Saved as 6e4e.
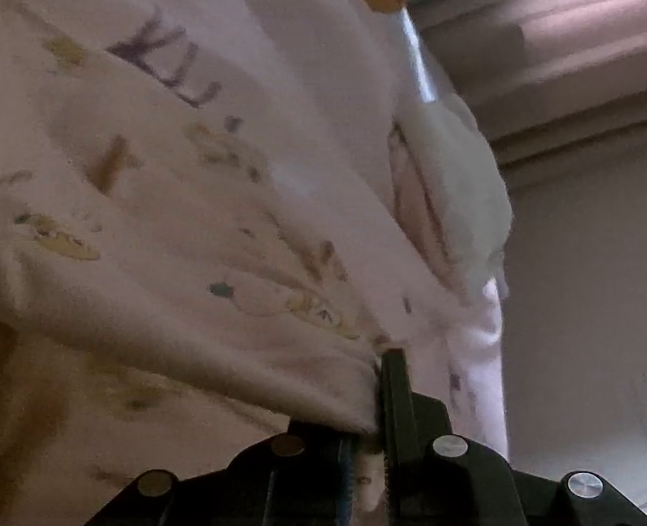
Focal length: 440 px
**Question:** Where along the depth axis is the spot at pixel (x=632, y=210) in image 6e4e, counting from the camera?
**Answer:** 1.30 m

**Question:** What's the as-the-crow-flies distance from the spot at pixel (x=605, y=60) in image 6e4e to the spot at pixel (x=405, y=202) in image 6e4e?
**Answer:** 1.20 m

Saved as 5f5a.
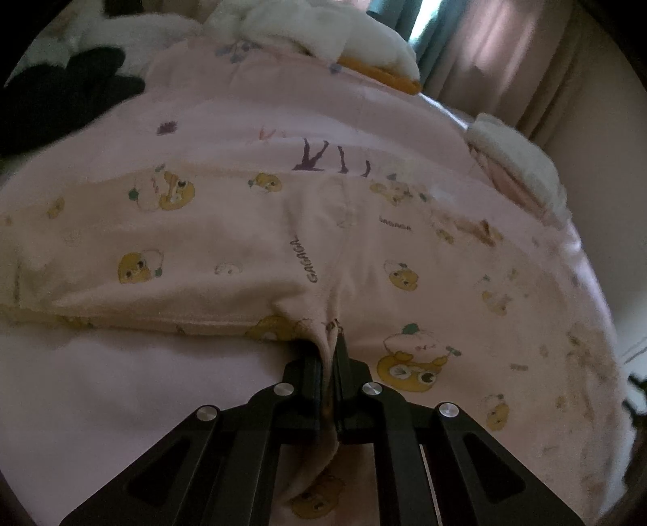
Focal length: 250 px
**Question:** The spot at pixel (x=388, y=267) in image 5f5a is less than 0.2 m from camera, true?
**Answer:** yes

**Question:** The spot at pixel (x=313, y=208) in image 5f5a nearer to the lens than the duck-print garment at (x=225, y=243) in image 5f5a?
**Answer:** no

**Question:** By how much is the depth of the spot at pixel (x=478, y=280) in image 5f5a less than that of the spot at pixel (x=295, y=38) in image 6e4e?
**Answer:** 0.25 m

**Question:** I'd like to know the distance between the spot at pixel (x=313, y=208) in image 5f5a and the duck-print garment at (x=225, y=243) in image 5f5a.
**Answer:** 0.07 m

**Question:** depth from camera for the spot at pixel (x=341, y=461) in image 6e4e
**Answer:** 0.08 m

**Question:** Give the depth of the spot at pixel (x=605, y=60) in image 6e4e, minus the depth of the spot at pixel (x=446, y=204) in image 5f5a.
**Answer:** 0.91 m

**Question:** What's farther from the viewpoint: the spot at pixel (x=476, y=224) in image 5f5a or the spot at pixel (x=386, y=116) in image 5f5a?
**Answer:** the spot at pixel (x=386, y=116) in image 5f5a

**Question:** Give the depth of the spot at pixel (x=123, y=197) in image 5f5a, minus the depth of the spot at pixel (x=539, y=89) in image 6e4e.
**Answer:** -1.19 m

